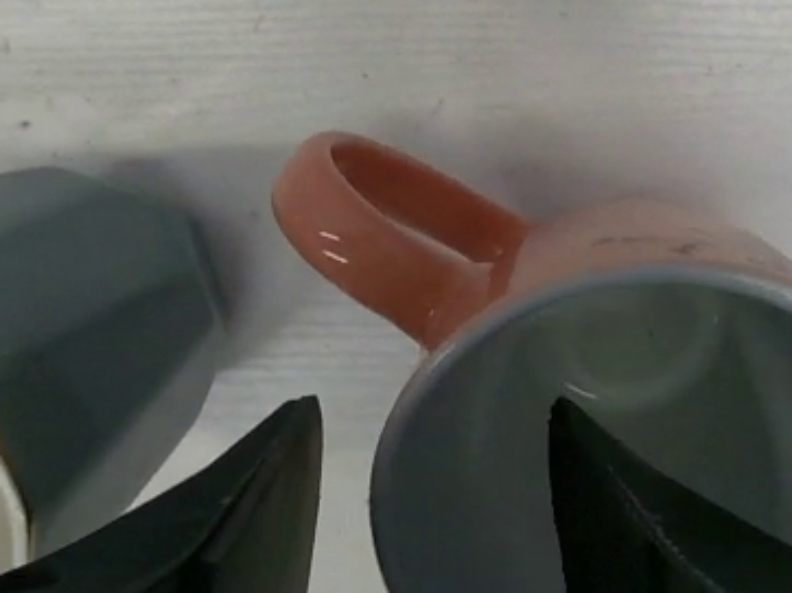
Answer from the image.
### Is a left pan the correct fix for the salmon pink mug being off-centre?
no

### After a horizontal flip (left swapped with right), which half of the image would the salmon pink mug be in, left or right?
left

